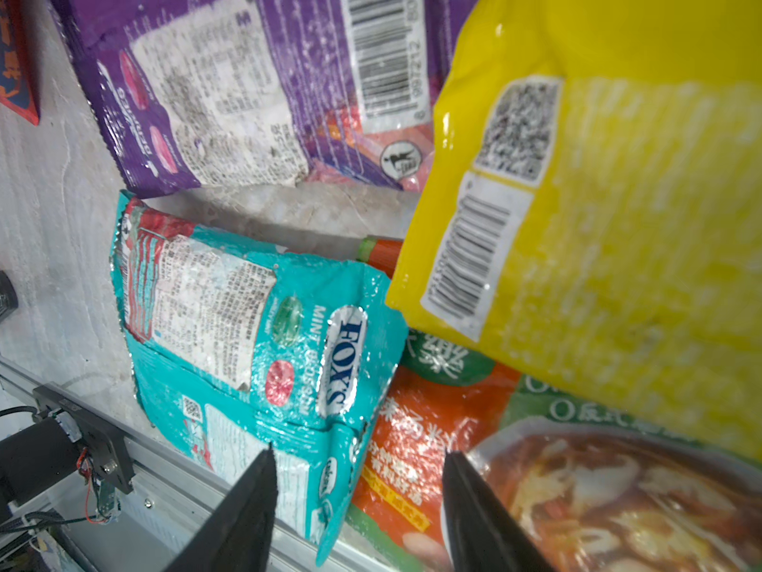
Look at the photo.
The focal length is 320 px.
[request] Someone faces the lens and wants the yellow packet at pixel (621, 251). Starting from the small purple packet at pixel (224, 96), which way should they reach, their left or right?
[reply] left
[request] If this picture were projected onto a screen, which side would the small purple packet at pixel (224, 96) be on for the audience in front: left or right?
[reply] left
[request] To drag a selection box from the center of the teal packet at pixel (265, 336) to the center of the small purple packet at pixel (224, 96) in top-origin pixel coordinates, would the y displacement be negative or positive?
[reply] negative
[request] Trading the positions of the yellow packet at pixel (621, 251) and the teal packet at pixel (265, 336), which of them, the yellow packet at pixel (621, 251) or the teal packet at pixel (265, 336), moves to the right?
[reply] the teal packet
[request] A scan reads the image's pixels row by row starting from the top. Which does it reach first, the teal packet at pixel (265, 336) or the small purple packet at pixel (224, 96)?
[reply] the small purple packet
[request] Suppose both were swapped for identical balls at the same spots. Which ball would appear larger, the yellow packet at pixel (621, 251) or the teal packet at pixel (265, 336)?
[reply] the yellow packet
